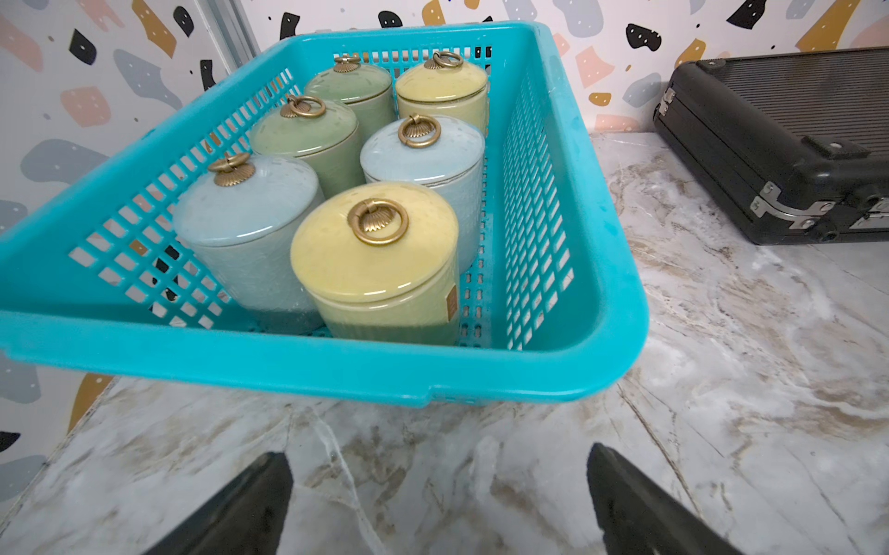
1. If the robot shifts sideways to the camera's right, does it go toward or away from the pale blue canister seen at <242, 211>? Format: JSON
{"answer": "away from"}
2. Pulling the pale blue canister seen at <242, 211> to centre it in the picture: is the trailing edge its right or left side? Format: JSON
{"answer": "left"}
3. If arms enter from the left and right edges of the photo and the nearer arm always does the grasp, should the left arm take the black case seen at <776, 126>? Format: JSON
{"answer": "no"}
